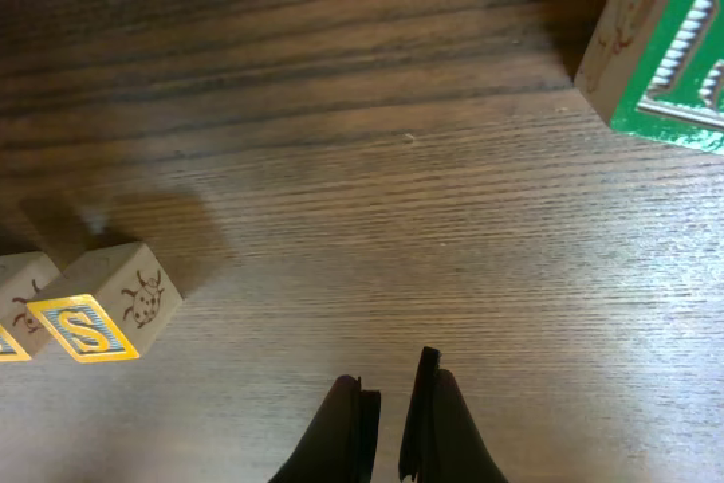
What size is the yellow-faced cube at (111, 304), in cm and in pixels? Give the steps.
Physical span ≈ 4.3 cm
Edges: (64, 347), (157, 264)
Span in the image = √((157 - 64)² + (347 - 264)²) = 125 px
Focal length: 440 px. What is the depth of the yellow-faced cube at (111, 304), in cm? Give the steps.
Distance from the camera = focal length × physical span / span in the image = 440 × 4.3 / 125 = 15.1 cm
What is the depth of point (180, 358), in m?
0.200
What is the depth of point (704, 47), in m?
0.074
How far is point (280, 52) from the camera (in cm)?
11.7
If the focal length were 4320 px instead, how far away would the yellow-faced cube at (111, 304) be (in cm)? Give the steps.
Distance from the camera = focal length × physical span / span in the image = 4320 × 4.3 / 125 = 148.6 cm
